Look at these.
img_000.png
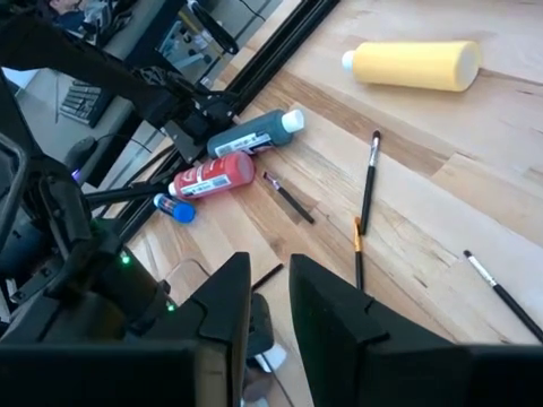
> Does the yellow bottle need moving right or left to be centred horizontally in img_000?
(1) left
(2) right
1
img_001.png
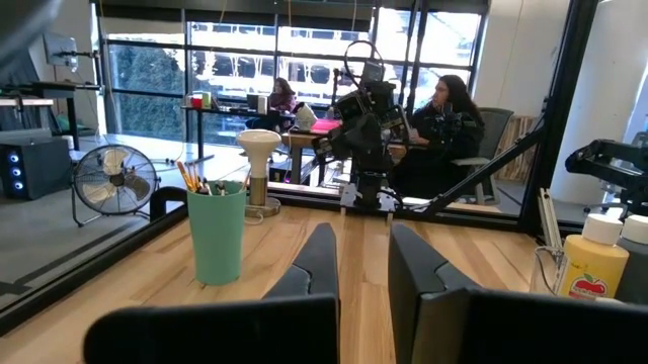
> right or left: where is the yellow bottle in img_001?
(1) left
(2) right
2
